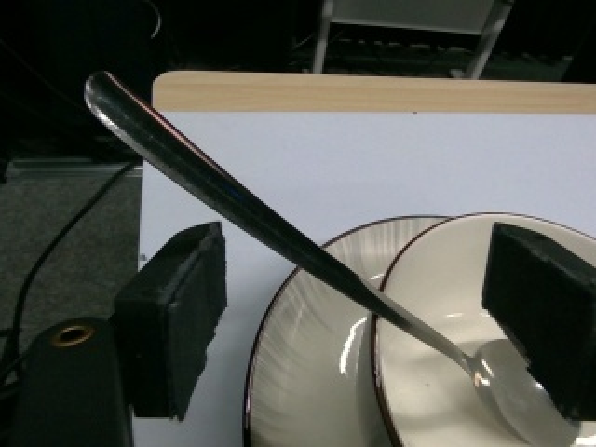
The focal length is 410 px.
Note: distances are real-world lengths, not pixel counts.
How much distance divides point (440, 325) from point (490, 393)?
0.03 meters

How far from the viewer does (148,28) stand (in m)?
1.10

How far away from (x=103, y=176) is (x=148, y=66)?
13.04 inches

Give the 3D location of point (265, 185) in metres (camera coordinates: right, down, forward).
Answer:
(-0.019, -0.023, 0.247)

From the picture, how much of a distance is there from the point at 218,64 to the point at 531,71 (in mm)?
1636

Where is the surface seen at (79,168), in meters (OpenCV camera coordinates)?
(-0.618, -0.156, 1.177)

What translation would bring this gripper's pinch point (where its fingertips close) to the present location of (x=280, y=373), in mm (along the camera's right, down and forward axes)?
(-22, 45, 30)

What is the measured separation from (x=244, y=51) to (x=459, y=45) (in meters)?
1.20

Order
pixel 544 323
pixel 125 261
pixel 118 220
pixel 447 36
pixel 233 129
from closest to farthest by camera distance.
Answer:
pixel 544 323 < pixel 233 129 < pixel 125 261 < pixel 118 220 < pixel 447 36

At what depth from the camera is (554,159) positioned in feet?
1.02

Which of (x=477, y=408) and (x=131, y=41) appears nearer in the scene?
(x=477, y=408)

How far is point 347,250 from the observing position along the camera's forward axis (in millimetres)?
179

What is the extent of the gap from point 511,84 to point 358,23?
51.20 inches

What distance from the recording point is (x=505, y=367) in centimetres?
14.9

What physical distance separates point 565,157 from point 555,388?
1.000 feet

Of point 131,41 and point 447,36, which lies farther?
point 447,36

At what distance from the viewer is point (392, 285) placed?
118 millimetres

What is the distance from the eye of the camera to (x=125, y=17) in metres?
1.03

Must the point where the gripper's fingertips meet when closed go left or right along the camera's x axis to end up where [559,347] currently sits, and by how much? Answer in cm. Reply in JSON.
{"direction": "right", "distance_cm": 3.4}

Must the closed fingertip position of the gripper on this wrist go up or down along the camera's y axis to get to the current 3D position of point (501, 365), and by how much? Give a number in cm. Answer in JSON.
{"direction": "down", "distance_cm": 4.7}

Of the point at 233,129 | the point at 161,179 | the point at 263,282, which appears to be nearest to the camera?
the point at 263,282

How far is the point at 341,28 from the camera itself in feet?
6.16

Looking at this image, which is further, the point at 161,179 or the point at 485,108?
the point at 485,108

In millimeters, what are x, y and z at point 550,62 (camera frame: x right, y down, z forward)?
(1408, -899, 2164)

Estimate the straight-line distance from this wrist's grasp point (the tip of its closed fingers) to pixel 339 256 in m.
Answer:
0.06

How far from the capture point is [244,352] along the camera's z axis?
176 millimetres

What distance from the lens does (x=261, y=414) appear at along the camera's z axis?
0.13 m
